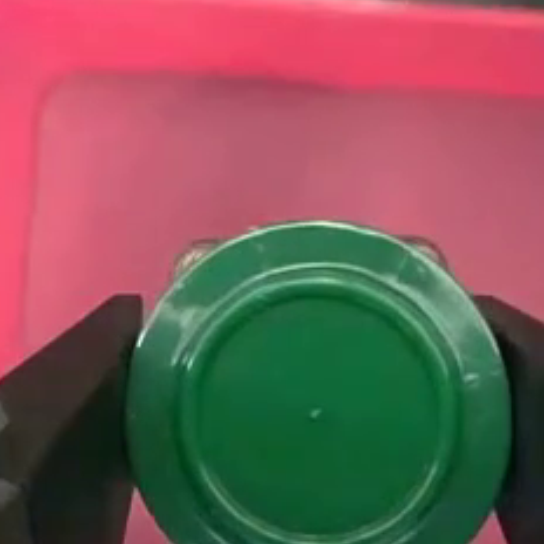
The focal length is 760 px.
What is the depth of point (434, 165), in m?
0.230
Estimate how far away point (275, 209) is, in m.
0.232
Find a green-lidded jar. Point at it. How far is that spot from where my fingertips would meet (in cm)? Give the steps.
Where the fingertips would meet: at (306, 327), depth ≈ 11.0 cm
Green-lidded jar: at (320, 397), depth ≈ 8.2 cm
Forward = object depth − fingertip depth = 8.2 − 11.0 = -2.8 cm
Right of the fingertips ≈ -0.1 cm
Down from the fingertips ≈ 0.3 cm
Distance = √(forward² + right² + down²) = √((-2.8)² + (-0.1)² + 0.3²) = 2.8 cm
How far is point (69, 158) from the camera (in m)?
0.234
